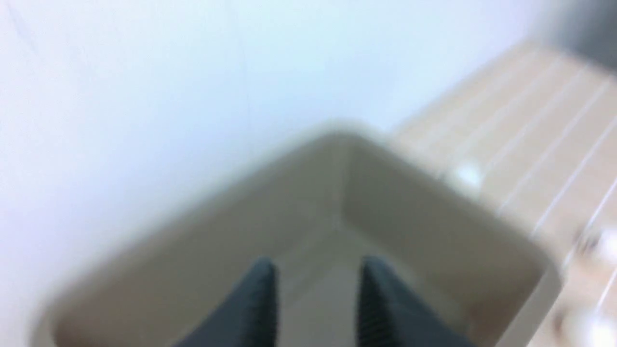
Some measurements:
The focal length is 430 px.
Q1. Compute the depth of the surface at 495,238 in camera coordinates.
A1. The depth is 0.350 m.

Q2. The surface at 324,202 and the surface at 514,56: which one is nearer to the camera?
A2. The surface at 324,202, I think.

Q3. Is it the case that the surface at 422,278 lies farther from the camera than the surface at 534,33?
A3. No

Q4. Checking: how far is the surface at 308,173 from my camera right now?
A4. 0.404 m.

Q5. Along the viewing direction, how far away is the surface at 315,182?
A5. The surface at 315,182 sits about 0.413 m away.

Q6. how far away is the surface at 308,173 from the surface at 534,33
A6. Around 0.544 m, point to point.

